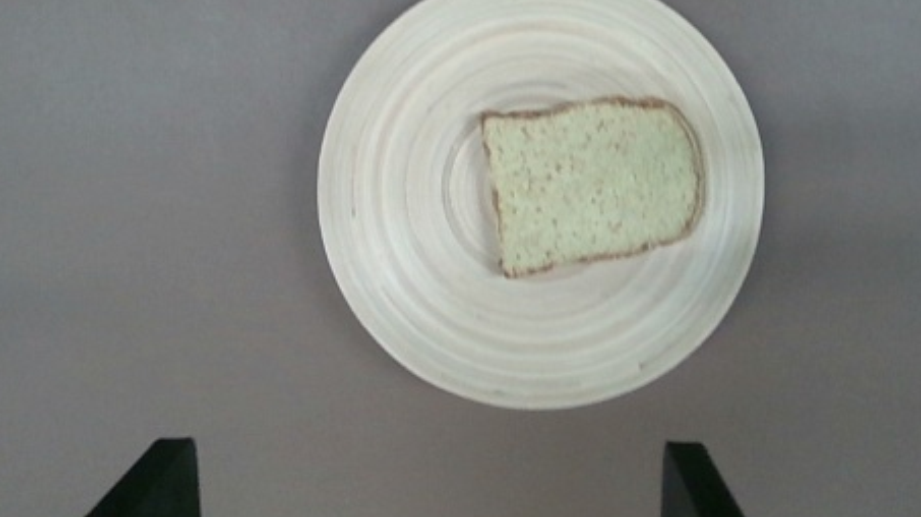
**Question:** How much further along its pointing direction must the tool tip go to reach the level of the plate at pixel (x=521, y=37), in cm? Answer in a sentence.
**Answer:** Along the tool axis, the plate at pixel (x=521, y=37) sits beyond the tool tip by 38.7 centimeters.

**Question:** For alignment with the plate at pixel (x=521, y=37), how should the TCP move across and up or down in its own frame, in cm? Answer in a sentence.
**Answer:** The sideways and vertical offset from the gripper's axis to the plate at pixel (x=521, y=37) is 3.8 centimeters right and 13.3 centimeters up.

